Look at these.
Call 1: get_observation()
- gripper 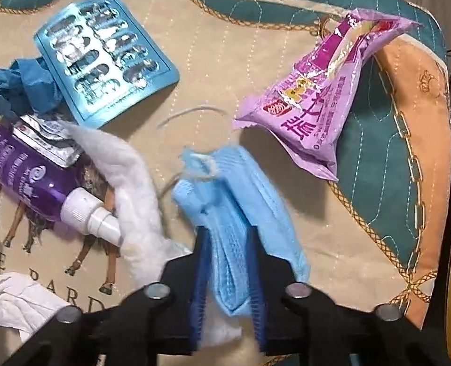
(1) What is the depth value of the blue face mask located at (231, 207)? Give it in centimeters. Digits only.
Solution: 13.7
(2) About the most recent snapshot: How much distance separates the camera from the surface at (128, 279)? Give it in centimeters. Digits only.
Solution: 15.7
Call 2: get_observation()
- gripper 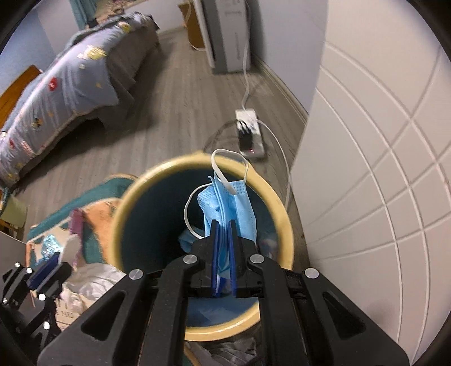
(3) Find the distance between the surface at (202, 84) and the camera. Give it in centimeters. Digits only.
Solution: 83.7
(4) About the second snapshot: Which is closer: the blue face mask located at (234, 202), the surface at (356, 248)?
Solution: blue face mask located at (234, 202)
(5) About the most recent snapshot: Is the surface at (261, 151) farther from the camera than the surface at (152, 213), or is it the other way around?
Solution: surface at (261, 151)
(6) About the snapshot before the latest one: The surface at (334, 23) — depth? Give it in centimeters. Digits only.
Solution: 15.5
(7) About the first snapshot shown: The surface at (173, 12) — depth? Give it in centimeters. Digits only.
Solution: 16.8
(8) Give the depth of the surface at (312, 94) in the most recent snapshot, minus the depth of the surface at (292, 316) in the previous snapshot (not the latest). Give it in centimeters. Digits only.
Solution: 38.3
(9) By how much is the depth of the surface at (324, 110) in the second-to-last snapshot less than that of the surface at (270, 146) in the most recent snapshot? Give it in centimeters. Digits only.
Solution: 44.4
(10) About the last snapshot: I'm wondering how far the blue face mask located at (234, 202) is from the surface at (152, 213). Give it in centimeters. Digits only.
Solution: 20.2
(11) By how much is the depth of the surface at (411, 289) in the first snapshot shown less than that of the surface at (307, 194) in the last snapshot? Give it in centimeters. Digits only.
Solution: 23.0
